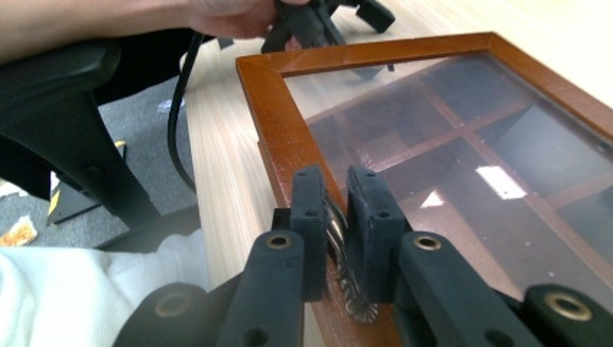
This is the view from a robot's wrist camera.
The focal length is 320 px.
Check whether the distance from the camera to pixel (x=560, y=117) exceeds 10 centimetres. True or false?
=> True.
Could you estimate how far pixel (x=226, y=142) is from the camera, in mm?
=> About 325 millimetres.
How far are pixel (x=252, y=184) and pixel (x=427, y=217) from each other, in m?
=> About 0.167 metres.
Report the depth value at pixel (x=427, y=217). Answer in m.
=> About 0.162 metres.
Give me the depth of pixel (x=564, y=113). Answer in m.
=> About 0.215 metres.
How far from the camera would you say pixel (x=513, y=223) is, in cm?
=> About 16.1 centimetres.
